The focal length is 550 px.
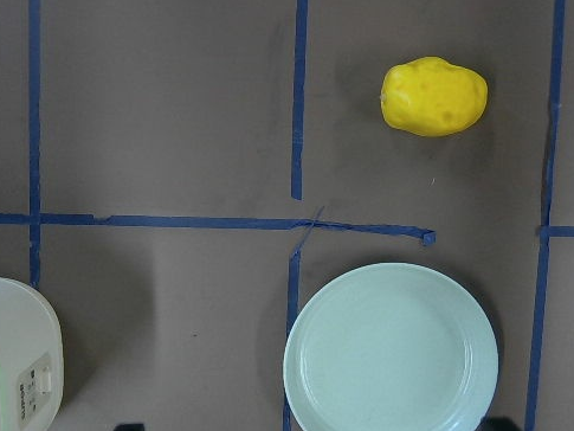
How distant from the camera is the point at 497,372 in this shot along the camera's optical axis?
0.531 m

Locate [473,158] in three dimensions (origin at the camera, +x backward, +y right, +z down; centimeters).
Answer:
(-51.7, 17.5, -5.4)

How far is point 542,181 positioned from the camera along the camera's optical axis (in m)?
0.521

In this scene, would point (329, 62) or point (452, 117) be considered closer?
point (452, 117)

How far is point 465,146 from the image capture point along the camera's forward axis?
1.693 ft

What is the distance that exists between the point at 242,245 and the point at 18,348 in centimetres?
20.8

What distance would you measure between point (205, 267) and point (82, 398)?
17.6cm

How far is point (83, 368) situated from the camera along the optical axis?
51.8cm

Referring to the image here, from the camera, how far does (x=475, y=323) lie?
0.512 metres

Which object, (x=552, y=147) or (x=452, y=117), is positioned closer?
(x=452, y=117)

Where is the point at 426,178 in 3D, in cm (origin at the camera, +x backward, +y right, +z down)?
(-51.7, 13.1, -3.5)

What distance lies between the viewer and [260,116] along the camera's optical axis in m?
0.509

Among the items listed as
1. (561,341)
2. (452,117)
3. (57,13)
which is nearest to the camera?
(452,117)

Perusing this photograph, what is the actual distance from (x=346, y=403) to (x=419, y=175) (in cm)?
22.6

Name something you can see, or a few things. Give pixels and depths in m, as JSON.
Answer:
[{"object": "yellow toy", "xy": [433, 96], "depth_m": 0.457}]

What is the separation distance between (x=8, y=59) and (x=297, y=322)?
0.358 meters

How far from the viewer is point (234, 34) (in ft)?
1.650

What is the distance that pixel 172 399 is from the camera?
523 mm
